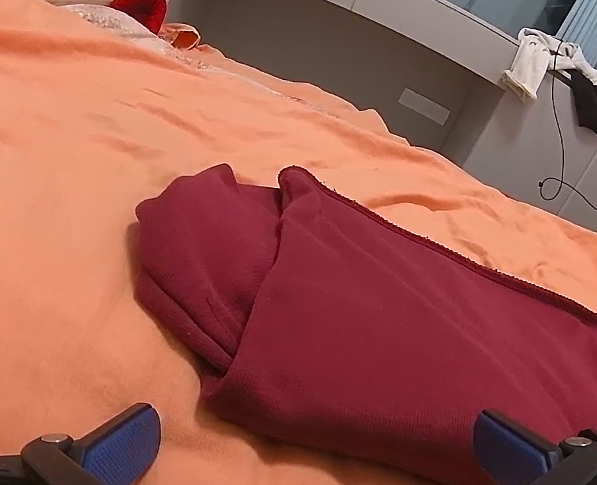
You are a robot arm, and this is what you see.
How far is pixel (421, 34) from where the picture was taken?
About 1.67 metres.

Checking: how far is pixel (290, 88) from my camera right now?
About 1.22 metres.

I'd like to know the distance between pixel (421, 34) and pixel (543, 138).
About 0.62 metres.

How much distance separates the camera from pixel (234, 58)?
About 2.27 metres.

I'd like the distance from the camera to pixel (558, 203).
About 1.80 metres.

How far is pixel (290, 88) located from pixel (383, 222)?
About 0.92 metres.

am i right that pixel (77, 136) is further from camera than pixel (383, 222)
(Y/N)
N.

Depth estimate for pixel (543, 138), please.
About 1.72 metres.

